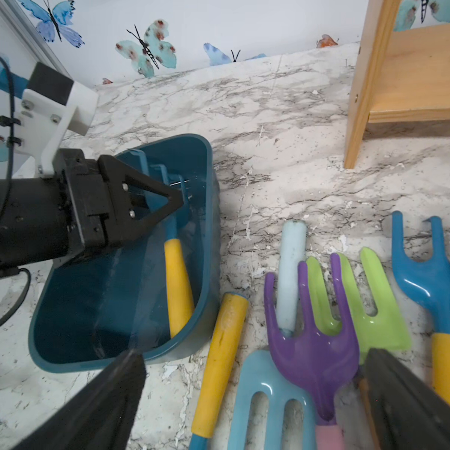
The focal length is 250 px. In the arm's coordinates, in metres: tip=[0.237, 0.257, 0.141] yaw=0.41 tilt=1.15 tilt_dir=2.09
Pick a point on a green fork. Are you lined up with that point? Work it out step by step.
Green fork: at (381, 330)
Where the gripper would land, going straight down: (287, 402)
Error right in the picture ≈ 0.079 m
Error up in the picture ≈ 0.044 m
Picture right, in the arm's axes = (cos(yaw), sin(yaw)) = (cos(0.41), sin(0.41)) = (0.917, 0.399)
Picture up, in the arm's axes = (-sin(yaw), cos(yaw)) = (-0.399, 0.917)
Move = error right * picture right + error up * picture up = 0.079 * (0.917, 0.399) + 0.044 * (-0.399, 0.917) = (0.055, 0.072) m
Target = tip + move = (0.237, 0.257) + (0.055, 0.072) = (0.292, 0.329) m
Length of the move = sqrt(0.055^2 + 0.072^2) = 0.091 m
Lined up (within 0.02 m)? 0.091 >= 0.02, so no
